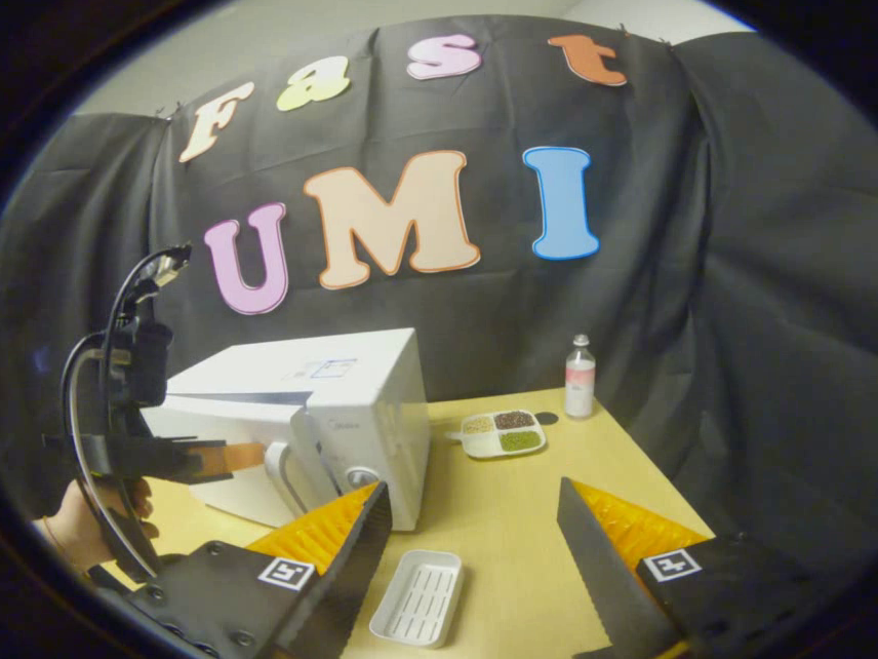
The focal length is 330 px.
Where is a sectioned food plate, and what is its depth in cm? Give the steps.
Pixel: (504, 433)
Endpoints: (456, 440), (543, 429)
Apparent size = √((543 − 456)² + (440 − 429)²) = 88 px
Actual size ≈ 17.0 cm
Distance from the camera = focal length × actual size ÷ apparent size = 330 × 17.0 ÷ 88 = 63.8 cm
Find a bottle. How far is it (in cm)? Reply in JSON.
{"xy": [580, 377], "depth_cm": 62.1}
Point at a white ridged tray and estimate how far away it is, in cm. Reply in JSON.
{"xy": [417, 596], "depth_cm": 27.0}
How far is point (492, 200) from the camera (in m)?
0.638
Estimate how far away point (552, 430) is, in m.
0.626
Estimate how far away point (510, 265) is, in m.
0.695
